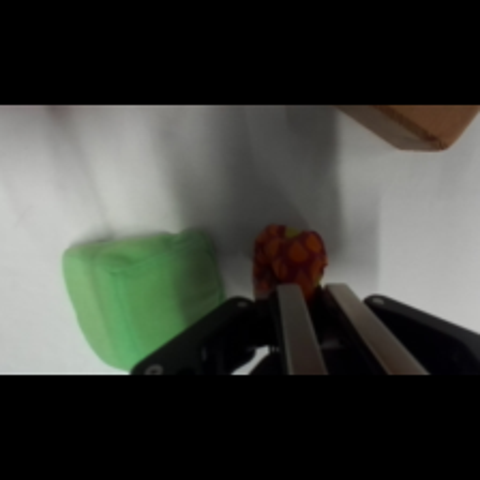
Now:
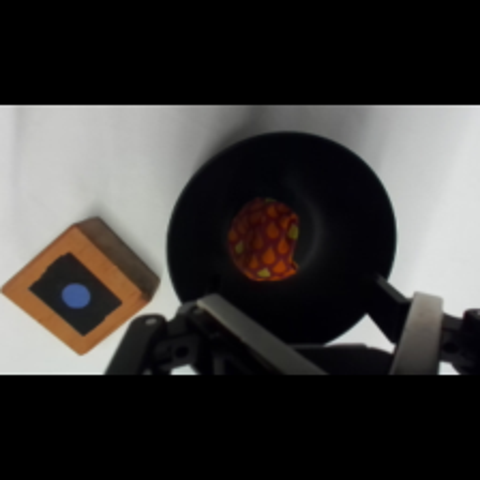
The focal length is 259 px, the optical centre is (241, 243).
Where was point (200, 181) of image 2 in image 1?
out of view
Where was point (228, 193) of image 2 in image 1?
out of view
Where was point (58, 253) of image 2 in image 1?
out of view
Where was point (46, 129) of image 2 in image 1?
out of view
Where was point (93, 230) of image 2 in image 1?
out of view
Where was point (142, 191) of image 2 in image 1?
out of view
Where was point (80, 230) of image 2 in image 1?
out of view
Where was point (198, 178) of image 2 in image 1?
out of view
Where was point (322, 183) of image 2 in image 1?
out of view
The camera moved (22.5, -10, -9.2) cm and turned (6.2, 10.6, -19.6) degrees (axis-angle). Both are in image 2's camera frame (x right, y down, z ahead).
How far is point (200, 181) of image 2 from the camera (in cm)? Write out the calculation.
In image 1: out of view, so can't triangulate
Depth by eye ≈ 18.7 cm
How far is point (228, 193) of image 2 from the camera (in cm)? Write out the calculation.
In image 1: out of view, so can't triangulate
Depth by eye ≈ 23.3 cm
